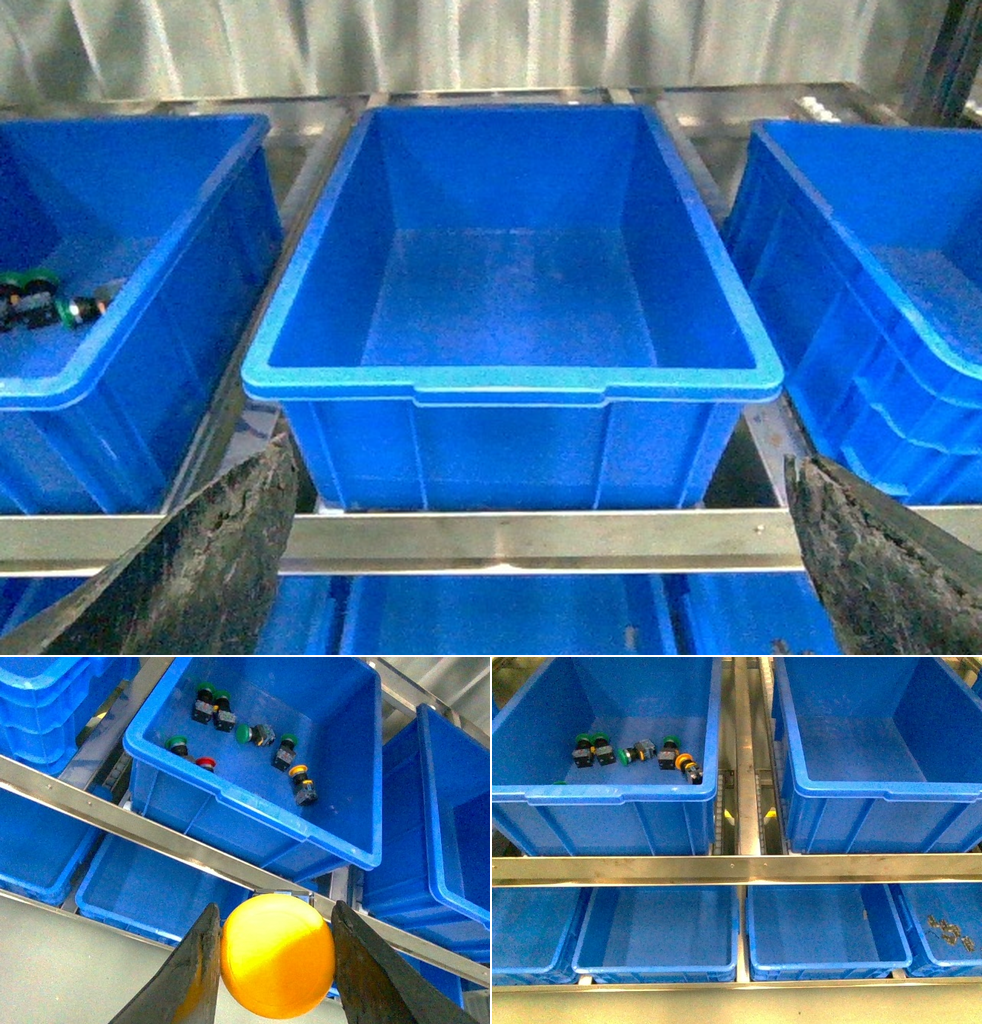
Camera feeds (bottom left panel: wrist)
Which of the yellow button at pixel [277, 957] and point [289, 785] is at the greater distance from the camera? Point [289, 785]
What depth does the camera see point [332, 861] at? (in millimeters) About 419 mm
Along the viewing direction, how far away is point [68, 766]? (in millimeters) About 401 mm
